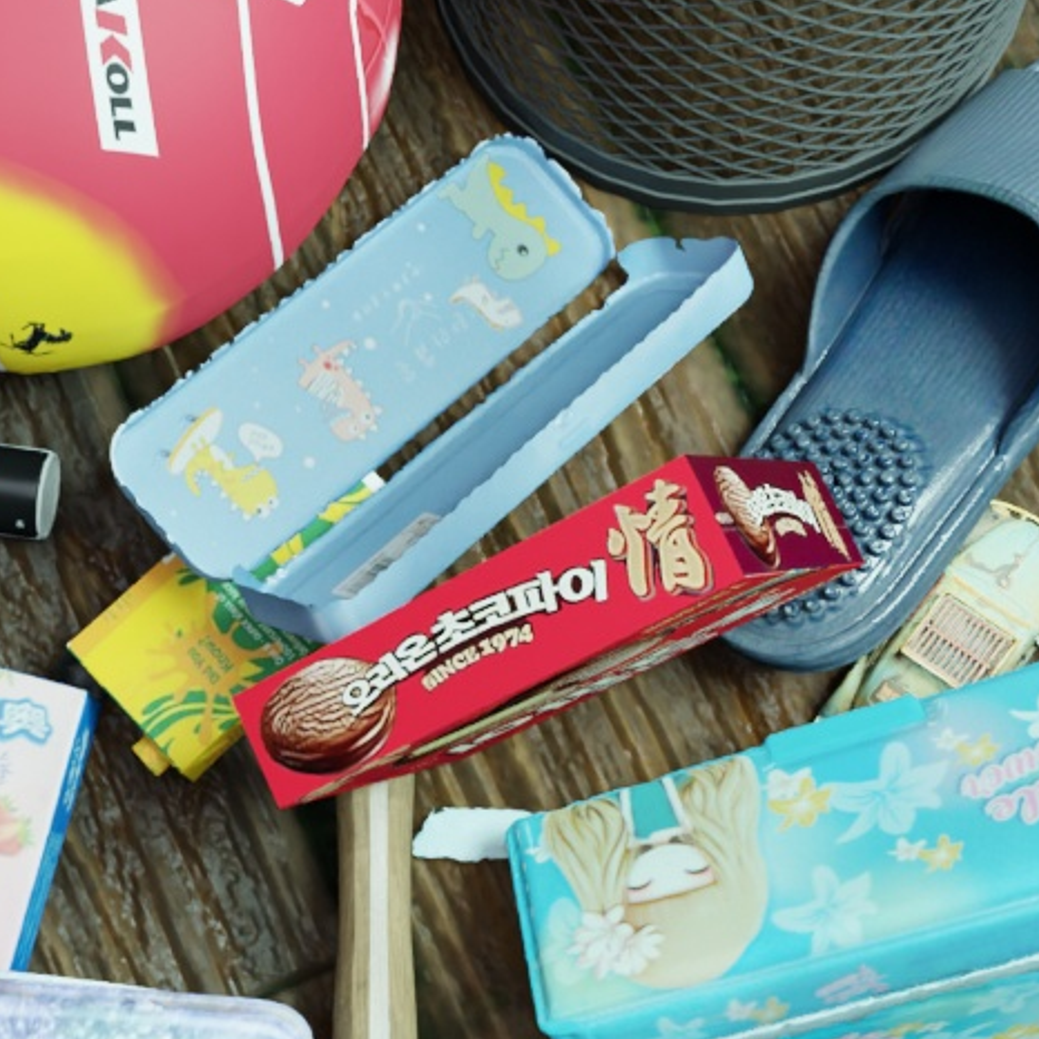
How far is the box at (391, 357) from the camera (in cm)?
67.6
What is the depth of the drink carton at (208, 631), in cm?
70.0
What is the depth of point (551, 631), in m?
0.60
